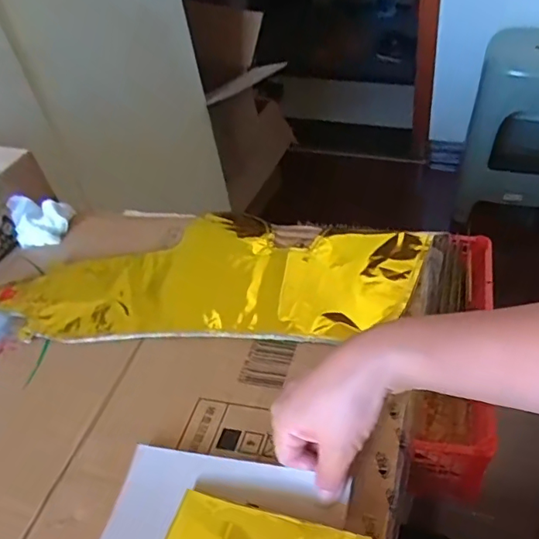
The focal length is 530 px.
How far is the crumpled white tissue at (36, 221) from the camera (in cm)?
58.1
